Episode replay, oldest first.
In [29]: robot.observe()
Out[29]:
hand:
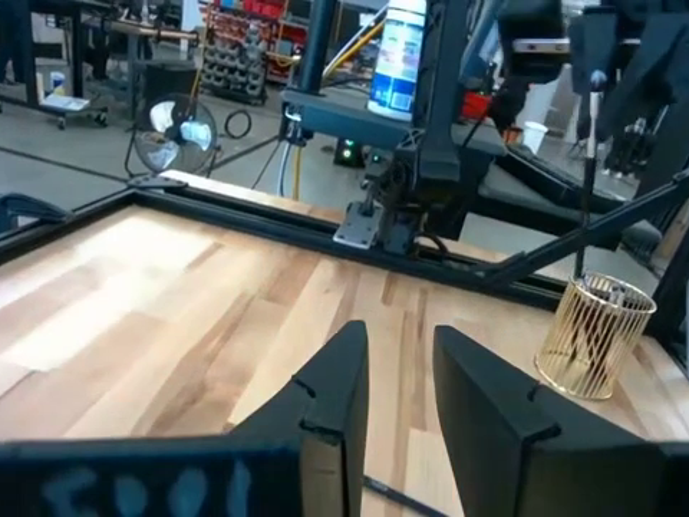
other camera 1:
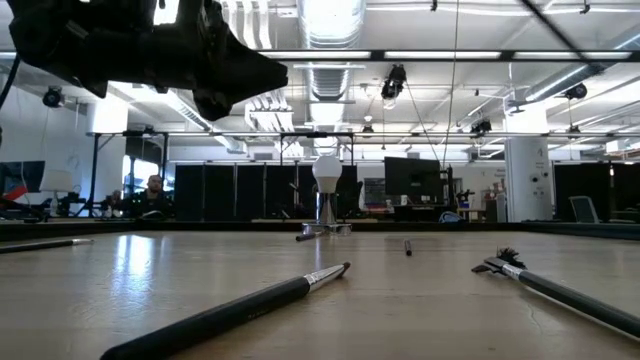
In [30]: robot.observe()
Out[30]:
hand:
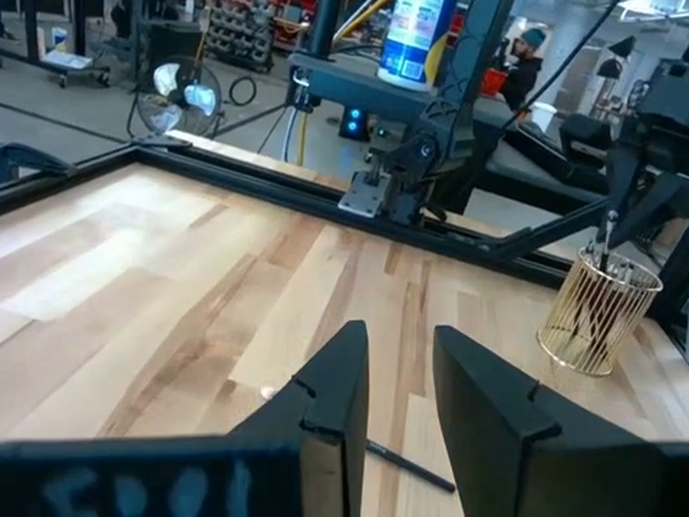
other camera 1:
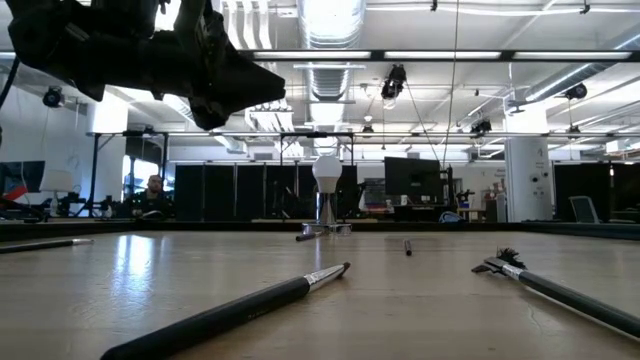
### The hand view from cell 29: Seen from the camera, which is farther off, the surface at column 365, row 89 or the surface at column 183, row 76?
surface at column 183, row 76

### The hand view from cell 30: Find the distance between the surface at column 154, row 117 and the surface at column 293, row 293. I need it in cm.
302.8

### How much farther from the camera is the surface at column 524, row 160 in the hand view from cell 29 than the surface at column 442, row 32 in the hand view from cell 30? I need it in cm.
19.8

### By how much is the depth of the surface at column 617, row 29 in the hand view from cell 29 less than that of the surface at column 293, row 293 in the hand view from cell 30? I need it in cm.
17.3

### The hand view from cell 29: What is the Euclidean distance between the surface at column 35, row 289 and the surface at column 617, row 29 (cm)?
49.5

